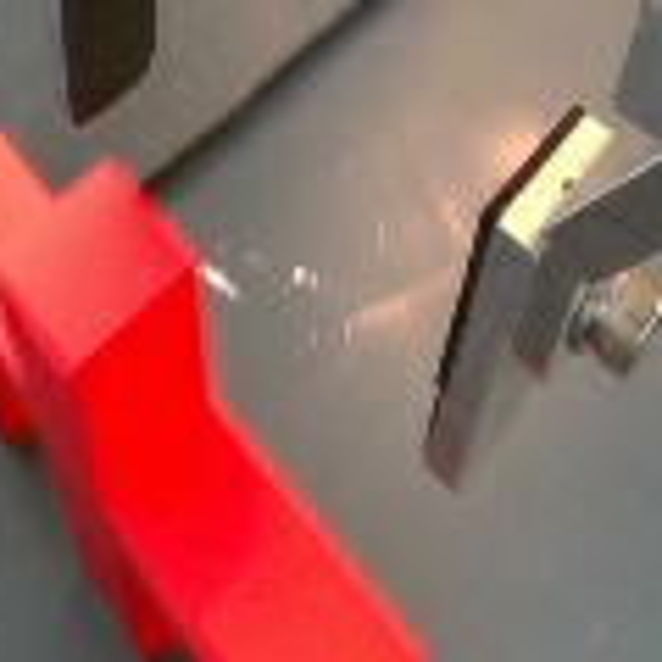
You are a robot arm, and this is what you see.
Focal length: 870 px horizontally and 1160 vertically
Q: Could you estimate how far point (520, 280) is from the camera, in centimetres? No need to be exact. Write numbers in words.
A: twelve centimetres
Q: How far off is point (280, 86) from whoever took this picture, in centimetres? No need to be exact. Write numbers in words.
A: thirty-four centimetres
Q: What distance is point (342, 141) from the camera at, in centimetres? No need to be exact. Write numbers in words.
A: thirty-three centimetres
